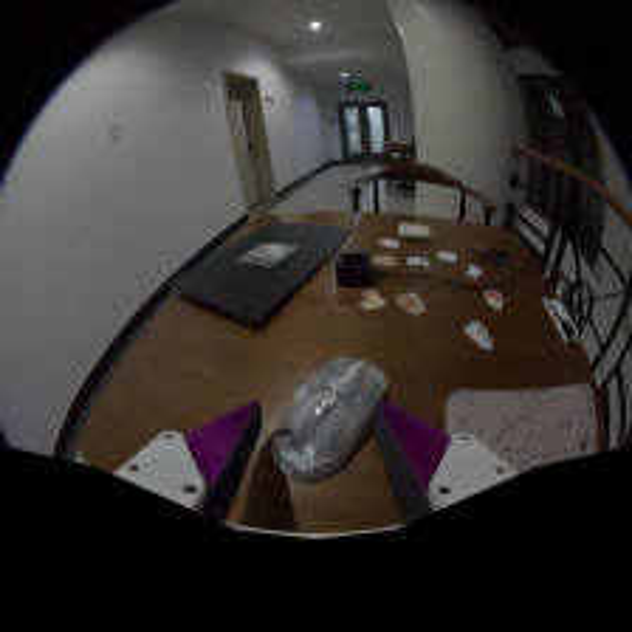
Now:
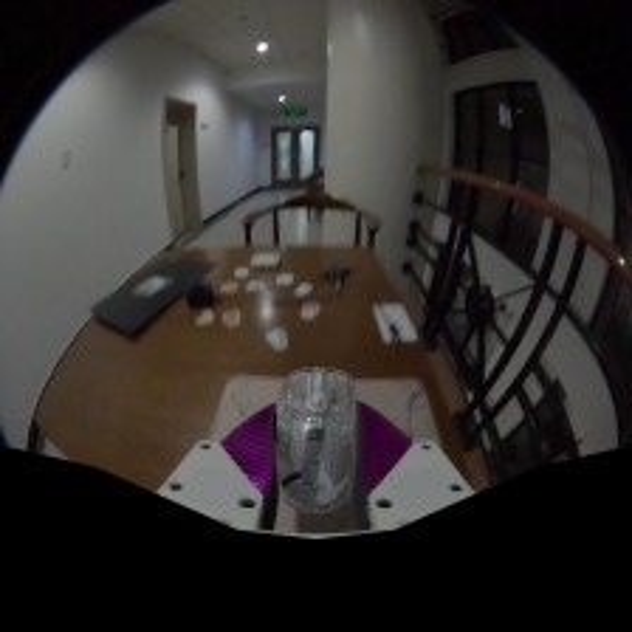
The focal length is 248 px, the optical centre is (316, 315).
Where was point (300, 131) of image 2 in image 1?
[367, 106]
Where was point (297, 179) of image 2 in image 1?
[370, 153]
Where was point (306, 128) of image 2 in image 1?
[372, 104]
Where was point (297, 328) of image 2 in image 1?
[491, 321]
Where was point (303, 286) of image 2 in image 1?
[471, 267]
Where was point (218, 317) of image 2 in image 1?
[391, 301]
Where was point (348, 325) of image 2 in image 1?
[534, 321]
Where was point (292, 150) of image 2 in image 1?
[360, 125]
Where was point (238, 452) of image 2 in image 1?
on the gripper
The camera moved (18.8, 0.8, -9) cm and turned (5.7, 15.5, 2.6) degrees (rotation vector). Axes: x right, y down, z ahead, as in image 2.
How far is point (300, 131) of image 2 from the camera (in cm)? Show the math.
Same point in image 1: (367, 106)
Lens distortion: too large to triangulate
Depth ≈ 520.8 cm
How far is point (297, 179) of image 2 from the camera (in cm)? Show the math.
Same point in image 1: (370, 153)
Lens distortion: too large to triangulate
Depth ≈ 606.6 cm
